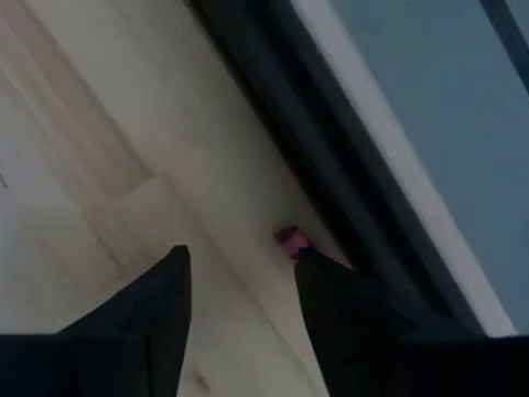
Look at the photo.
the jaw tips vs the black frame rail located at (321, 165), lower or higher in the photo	lower
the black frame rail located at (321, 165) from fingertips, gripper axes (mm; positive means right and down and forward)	22, -28, 8
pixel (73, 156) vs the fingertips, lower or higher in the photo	higher
